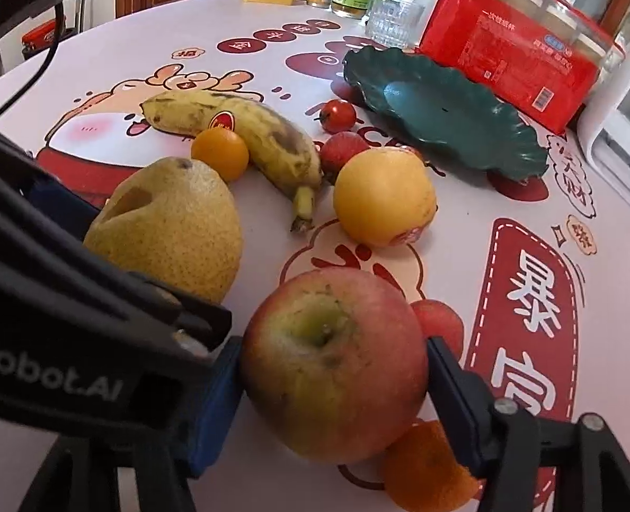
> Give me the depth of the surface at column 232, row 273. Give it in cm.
11.6 centimeters
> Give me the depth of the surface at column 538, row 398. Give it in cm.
14.2 centimeters
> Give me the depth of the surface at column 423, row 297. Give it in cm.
16.8 centimeters
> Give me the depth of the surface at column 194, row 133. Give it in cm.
19.5 centimeters
